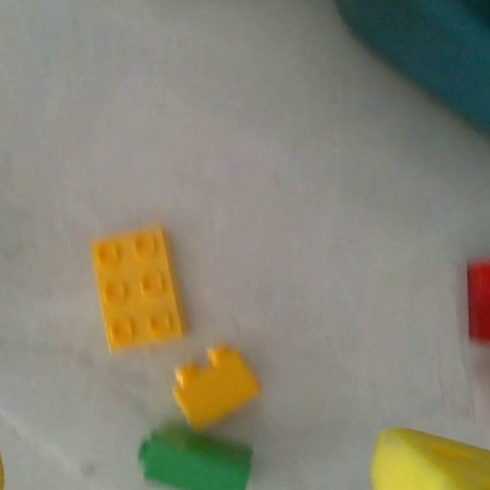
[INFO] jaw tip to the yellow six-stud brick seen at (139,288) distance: 11.4 cm
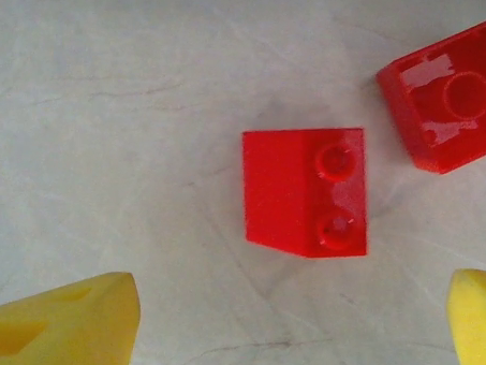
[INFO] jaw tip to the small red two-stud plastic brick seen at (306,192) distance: 2.3 cm
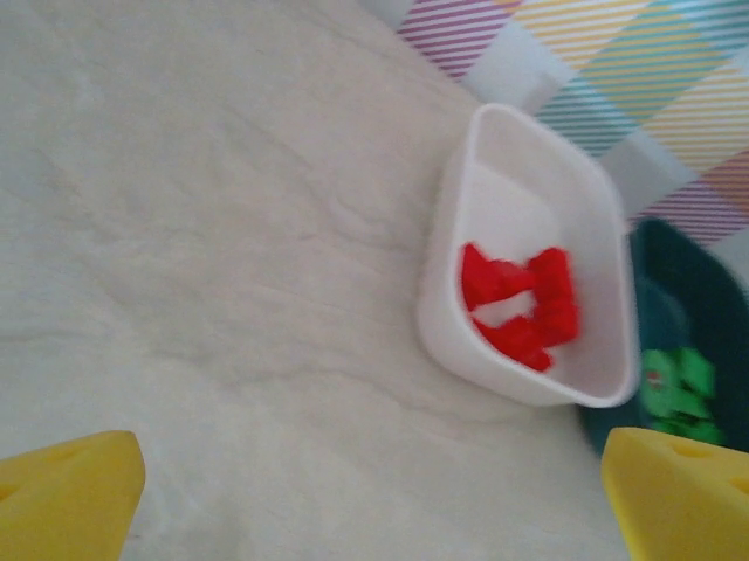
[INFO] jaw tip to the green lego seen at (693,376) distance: 42.4 cm
